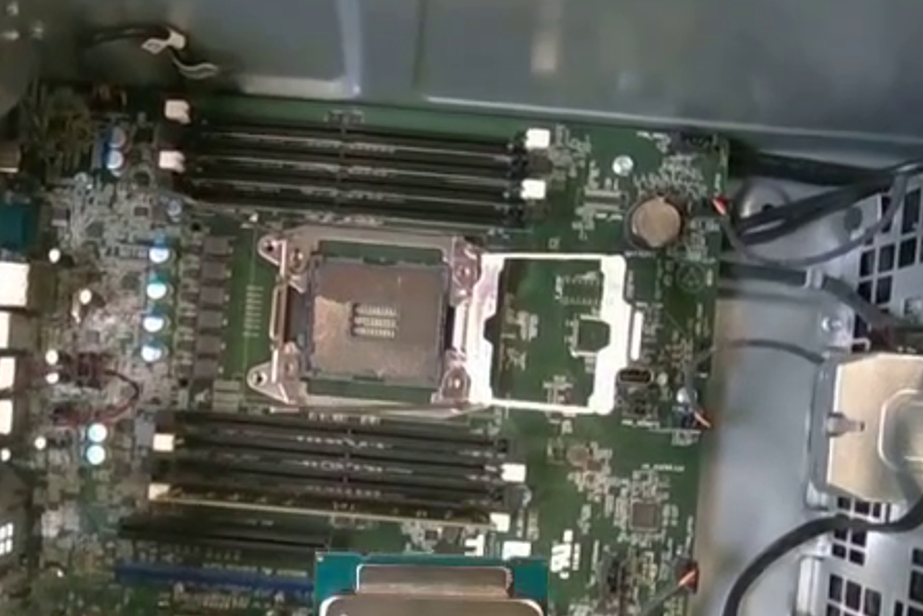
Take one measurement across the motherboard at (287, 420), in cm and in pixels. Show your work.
True span ≈ 28.8 cm
Edge pixels: (27, 404), (702, 446)
Span in the image = √((702 - 27)² + (446 - 404)²) = 676 px
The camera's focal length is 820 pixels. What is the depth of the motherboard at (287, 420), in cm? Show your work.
Distance = focal length · true span / span in the image = 820 · 28.8 / 676 = 34.9 cm
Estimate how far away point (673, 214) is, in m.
0.340
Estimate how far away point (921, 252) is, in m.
0.313
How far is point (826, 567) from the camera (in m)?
0.358
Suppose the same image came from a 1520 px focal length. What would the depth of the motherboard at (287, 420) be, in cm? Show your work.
Distance = focal length · true span / span in the image = 1520 · 28.8 / 676 = 64.8 cm
